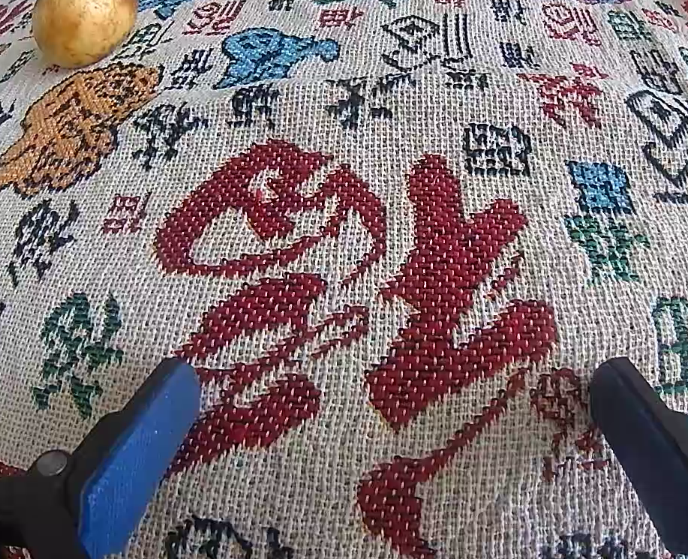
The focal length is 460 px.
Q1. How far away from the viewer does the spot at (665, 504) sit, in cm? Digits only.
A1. 6.3

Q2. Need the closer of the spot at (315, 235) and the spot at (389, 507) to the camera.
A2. spot at (389, 507)

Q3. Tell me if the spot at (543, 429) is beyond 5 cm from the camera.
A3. yes

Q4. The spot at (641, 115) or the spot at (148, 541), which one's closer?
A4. spot at (148, 541)

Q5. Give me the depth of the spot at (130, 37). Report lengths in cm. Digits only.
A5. 21.9

